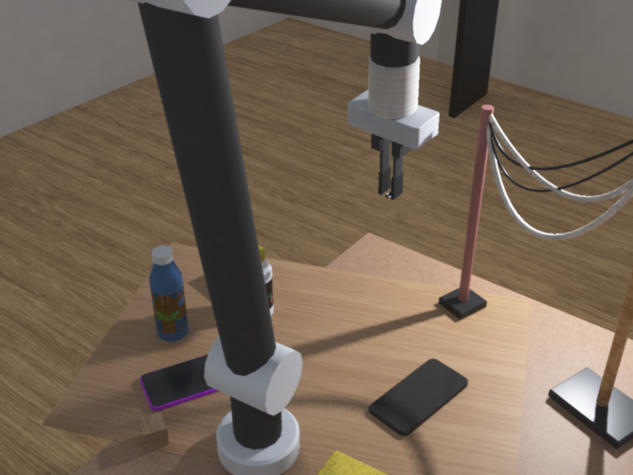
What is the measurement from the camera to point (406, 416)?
3.595ft

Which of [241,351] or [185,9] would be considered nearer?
[185,9]

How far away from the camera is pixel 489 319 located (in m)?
1.271

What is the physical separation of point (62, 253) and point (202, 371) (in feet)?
6.000

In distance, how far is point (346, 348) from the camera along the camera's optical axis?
1217mm

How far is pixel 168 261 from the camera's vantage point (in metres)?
1.160

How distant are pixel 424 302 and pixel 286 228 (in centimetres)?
169.0

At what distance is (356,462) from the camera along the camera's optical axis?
1.011 metres

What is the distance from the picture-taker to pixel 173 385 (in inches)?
45.03

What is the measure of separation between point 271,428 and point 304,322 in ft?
0.925

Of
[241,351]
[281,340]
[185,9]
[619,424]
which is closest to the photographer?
[185,9]

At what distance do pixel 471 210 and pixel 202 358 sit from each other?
0.447 metres

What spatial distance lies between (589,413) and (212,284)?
1.846 feet

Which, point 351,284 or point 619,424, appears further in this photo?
point 351,284

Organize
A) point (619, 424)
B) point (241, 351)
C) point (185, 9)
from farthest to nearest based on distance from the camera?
point (619, 424)
point (241, 351)
point (185, 9)

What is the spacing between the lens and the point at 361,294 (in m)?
1.321

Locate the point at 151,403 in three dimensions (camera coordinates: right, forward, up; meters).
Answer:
(-0.226, 1.117, -0.227)

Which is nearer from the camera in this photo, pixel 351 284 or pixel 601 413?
pixel 601 413

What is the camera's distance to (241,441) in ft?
3.337

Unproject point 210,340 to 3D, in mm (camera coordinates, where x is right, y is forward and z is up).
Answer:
(-161, 1232, -156)

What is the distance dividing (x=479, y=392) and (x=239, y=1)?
2.214 feet

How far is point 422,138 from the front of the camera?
1082mm

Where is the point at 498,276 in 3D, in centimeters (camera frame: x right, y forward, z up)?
(60.6, 272.9, -13.1)
